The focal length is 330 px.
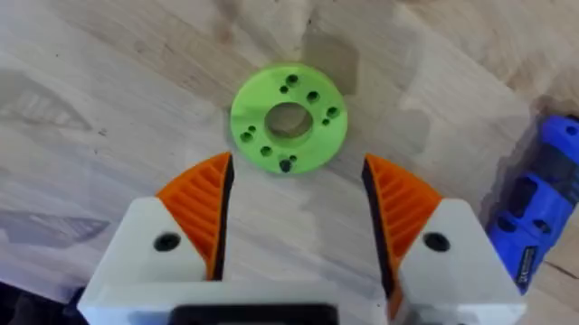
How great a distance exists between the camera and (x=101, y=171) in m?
0.283

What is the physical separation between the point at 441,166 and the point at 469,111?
5.1cm

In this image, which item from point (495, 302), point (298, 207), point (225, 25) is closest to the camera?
point (495, 302)

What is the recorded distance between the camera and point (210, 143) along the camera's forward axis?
0.269 metres

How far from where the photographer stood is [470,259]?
9.6cm

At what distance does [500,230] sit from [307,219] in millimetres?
166

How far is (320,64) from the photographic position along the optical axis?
243 mm

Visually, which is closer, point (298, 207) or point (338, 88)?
point (338, 88)

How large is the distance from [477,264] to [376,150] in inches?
7.34

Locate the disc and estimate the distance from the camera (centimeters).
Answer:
(289, 117), 25.9 centimeters

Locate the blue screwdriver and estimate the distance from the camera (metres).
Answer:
(538, 208), 0.263 metres

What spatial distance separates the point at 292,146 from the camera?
0.840 ft

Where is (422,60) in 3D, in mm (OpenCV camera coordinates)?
(93, -71, 243)

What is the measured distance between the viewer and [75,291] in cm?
35.8

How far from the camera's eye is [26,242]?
12.76 inches

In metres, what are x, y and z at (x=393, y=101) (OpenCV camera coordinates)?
(0.077, -0.043, 0.258)

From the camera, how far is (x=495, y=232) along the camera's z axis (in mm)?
290

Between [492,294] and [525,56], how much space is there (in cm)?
22.3

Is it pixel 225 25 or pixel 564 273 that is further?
pixel 564 273
